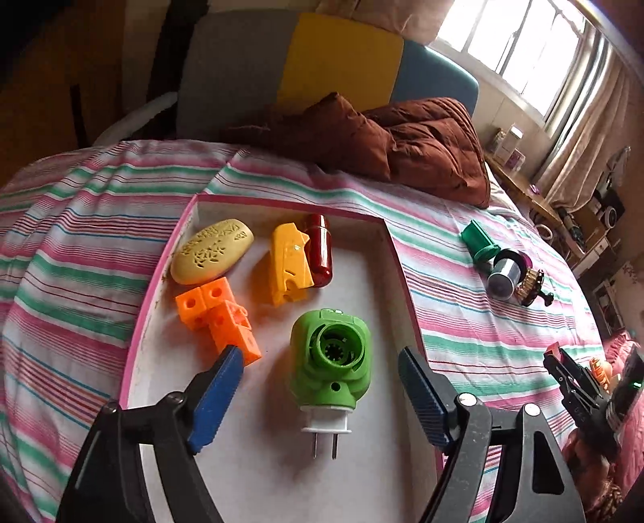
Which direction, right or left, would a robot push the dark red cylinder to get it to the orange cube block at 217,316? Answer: left
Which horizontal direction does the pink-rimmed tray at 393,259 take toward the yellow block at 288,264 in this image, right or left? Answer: left
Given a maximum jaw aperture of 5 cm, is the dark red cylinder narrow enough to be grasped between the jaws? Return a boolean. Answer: true
